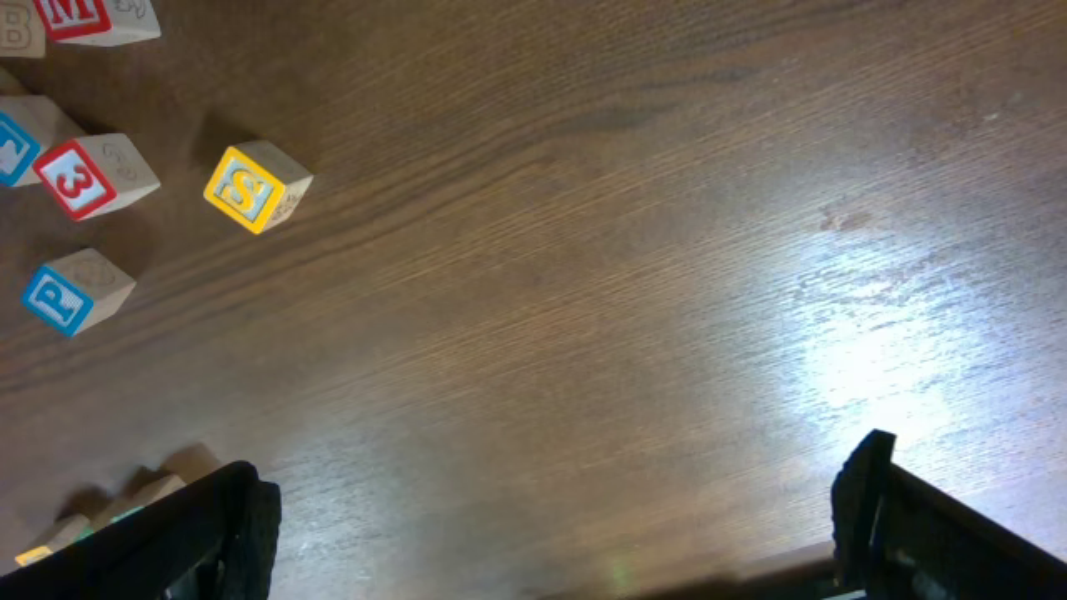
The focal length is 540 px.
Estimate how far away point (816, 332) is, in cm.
29.5
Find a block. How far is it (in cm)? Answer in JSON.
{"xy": [260, 182], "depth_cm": 24.8}
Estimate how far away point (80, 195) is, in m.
0.26
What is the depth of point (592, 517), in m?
0.35
